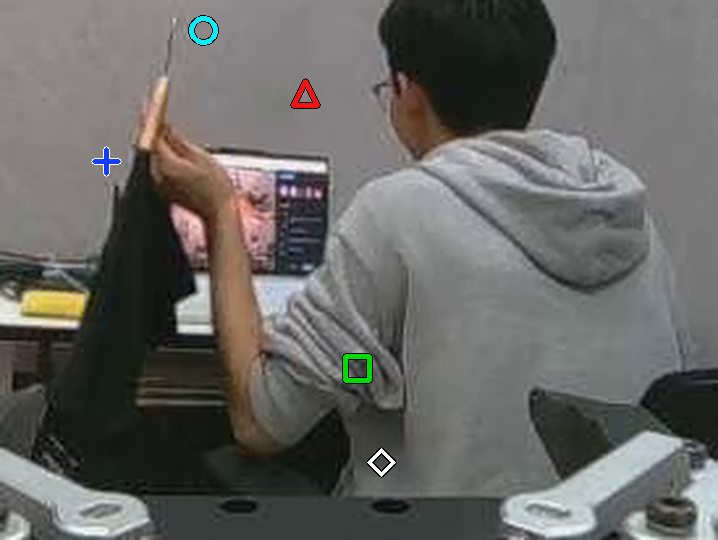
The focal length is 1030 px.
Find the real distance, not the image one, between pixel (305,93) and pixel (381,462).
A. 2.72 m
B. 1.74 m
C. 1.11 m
C
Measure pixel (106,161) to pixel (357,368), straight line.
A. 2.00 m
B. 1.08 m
B
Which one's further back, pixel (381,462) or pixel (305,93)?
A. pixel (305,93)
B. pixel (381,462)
A
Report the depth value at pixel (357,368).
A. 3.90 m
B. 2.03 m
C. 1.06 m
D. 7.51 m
C
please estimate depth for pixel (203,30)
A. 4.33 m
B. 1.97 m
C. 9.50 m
B
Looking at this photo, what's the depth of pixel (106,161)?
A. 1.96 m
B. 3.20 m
A
